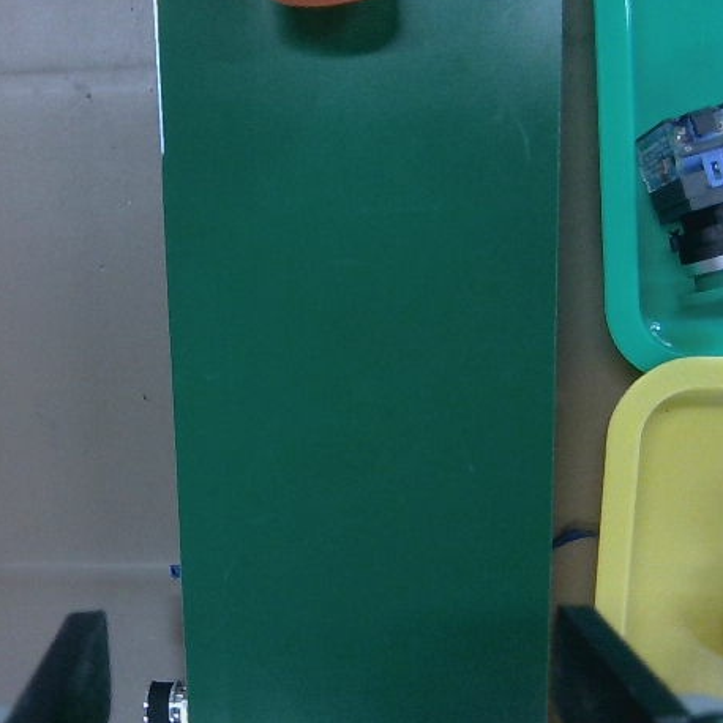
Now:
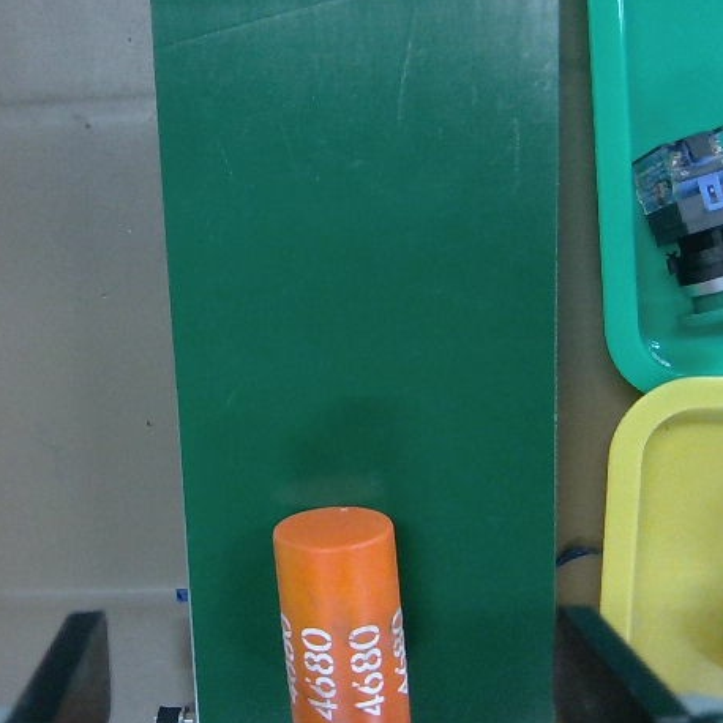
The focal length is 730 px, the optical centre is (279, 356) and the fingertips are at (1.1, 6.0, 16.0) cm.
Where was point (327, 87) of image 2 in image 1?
[329, 75]
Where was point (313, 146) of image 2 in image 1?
[313, 134]
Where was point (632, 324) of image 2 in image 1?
[633, 303]
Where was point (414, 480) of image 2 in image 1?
[408, 466]
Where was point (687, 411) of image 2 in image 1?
[687, 391]
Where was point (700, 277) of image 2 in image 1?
[702, 254]
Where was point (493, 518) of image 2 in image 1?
[489, 508]
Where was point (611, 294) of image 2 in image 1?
[612, 272]
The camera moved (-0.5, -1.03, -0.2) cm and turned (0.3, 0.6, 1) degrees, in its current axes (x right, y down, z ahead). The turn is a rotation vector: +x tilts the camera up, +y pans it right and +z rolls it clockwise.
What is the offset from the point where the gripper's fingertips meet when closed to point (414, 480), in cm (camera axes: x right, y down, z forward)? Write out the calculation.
Match in image 1: (408, 466)
Lens distortion: small
With the camera's turn undone = (408, 466) rotated by (-0.3, -0.6, -1) degrees = (402, 468)
Parallax in x = 402 − 414 = -12 px
Pixels from centre = 402 − 279 = 123 px
Depth = (focal length × move right − pixels from centre × move ahead) ÷ parallax = (730 × (-0.5) − 123 × (-0.2)) ÷ (-12) = (-365 − (-24.6)) ÷ (-12) = -340.4 ÷ (-12) = 28.4 cm
Right of the camera = (x − centre x) × depth ÷ focal length = (414 − 279) × 28.4 ÷ 730 = 5.3 cm
Down from the camera = (y − centre y) × depth ÷ focal length = (480 − 356) × 28.4 ÷ 730 = 4.8 cm
Offset = (right, down, depth) − fingertips = (5.3, 4.8, 28.4) − (1.1, 6.0, 16.0) = (4.2, -1.2, 12.4) cm
If I closed now, would that point be between the fingertips? no
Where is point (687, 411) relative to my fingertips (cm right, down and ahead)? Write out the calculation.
Match in image 1: (687, 391)
Lens distortion: small
With the camera's turn undone = (687, 391) rotated by (-0.3, -0.6, -1) degrees = (678, 388)
Parallax in y = 388 − 411 = -23 px
Pixels from centre = 388 − 356 = 32 px
Depth = (focal length × move down − pixels from centre × move ahead) ÷ parallax = (730 × (-1.03) − 32 × (-0.2)) ÷ (-23) = (-751.9 − (-6.4)) ÷ (-23) = -745.5 ÷ (-23) = 32.4 cm
Right of the camera = (x − centre x) × depth ÷ focal length = (687 − 279) × 32.4 ÷ 730 = 18.1 cm
Down from the camera = (y − centre y) × depth ÷ focal length = (411 − 356) × 32.4 ÷ 730 = 2.4 cm
Offset = (right, down, depth) − fingertips = (18.1, 2.4, 32.4) − (1.1, 6.0, 16.0) = (17.0, -3.6, 16.4) cm
If I closed now, would that point be between the fingertips? no
